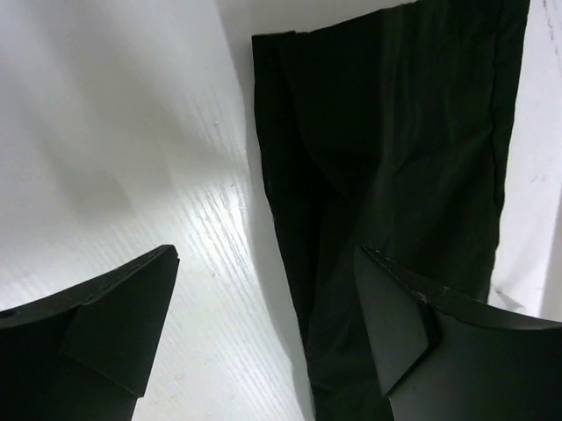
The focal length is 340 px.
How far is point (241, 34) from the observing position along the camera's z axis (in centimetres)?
16.6

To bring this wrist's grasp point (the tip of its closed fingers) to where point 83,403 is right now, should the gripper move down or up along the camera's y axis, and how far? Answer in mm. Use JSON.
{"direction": "down", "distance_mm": 28}

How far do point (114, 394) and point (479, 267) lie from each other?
30.2 cm

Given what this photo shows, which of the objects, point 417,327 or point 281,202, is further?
point 281,202

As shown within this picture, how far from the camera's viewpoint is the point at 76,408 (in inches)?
3.10

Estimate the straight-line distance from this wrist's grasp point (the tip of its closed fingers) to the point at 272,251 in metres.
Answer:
0.072

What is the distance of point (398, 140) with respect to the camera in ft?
0.695

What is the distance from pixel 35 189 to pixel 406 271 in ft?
0.497

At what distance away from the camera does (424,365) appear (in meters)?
0.082

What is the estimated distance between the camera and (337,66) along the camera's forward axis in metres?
0.172

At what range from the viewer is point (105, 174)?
0.156m

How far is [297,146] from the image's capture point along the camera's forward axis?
19.3cm

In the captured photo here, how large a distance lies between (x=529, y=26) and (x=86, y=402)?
370 millimetres

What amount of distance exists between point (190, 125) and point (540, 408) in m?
0.162

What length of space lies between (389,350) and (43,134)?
0.155 m

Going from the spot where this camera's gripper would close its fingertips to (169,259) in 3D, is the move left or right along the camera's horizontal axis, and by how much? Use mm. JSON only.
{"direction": "left", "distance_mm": 40}

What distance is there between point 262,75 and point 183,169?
62 millimetres

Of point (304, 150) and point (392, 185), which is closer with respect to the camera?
point (304, 150)

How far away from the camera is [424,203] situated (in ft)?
0.814

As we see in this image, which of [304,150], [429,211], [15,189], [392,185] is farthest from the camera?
[429,211]

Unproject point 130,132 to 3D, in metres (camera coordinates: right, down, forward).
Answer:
(-0.070, -0.038, 0.155)

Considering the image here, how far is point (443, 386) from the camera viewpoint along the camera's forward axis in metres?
0.073

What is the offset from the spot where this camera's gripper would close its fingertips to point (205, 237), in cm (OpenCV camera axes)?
(-3.8, -0.4, 4.4)

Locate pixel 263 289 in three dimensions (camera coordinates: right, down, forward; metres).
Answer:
(-0.013, 0.049, 0.227)

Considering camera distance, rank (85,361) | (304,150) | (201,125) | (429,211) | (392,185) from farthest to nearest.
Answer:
(429,211) → (392,185) → (304,150) → (201,125) → (85,361)

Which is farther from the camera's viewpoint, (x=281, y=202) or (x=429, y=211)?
(x=429, y=211)

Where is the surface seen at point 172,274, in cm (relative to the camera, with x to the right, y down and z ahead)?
(-4.6, 2.4, 14.3)
